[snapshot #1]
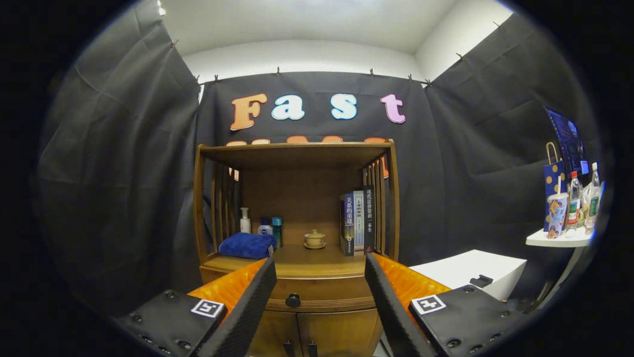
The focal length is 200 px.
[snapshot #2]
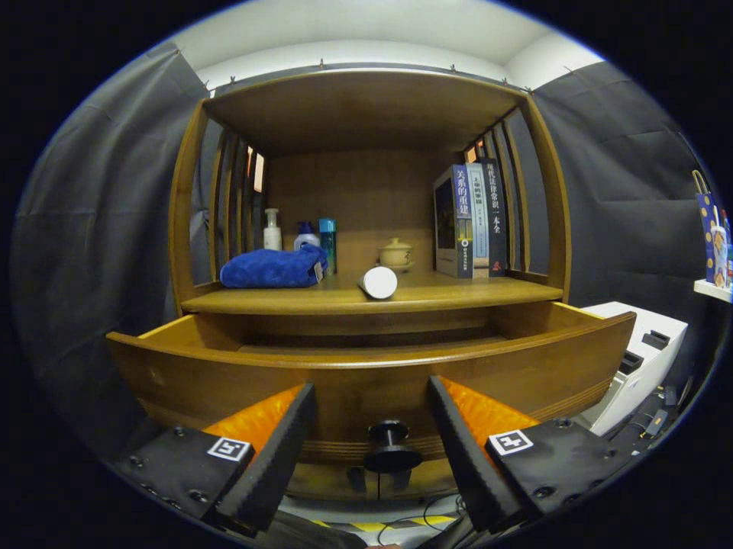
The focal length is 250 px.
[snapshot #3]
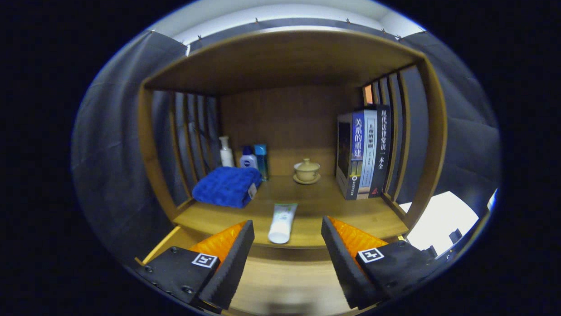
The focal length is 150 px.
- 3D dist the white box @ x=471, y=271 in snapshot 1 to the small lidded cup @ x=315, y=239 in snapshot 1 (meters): 0.71
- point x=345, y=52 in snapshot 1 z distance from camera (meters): 2.35
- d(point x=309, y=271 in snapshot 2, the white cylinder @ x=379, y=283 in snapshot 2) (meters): 0.17
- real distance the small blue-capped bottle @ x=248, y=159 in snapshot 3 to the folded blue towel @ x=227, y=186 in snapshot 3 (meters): 0.17
